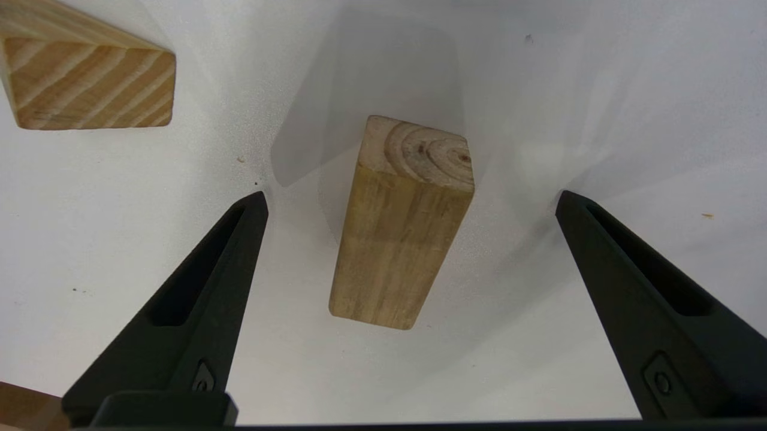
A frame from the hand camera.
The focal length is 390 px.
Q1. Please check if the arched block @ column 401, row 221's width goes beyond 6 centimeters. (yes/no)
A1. no

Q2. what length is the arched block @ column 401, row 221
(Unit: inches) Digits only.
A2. 2.6

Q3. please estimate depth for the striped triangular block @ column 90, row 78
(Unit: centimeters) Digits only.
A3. 9.8

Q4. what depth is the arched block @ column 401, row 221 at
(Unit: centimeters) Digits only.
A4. 10.0

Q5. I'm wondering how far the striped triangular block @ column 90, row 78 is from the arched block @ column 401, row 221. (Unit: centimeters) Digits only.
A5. 8.8

